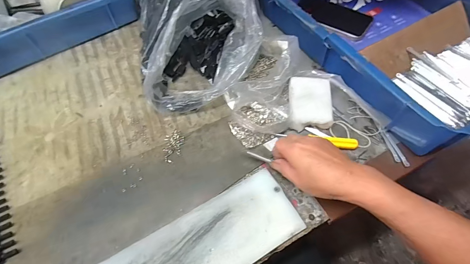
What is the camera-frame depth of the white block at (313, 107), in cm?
40.9
